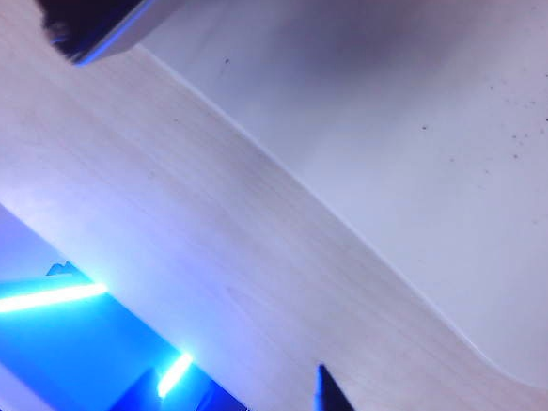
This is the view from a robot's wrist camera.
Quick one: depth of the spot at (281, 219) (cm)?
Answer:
29.3
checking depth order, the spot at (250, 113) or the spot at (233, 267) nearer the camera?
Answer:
spot at (250, 113)
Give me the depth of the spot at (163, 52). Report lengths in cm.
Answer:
24.5
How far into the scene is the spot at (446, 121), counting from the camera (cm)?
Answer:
22.0
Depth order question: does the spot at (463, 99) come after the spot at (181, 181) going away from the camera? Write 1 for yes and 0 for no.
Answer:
0
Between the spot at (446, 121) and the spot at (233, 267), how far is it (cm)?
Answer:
16.6
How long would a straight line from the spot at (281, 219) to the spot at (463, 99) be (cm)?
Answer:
13.5
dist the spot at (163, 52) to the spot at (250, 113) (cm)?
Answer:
6.2
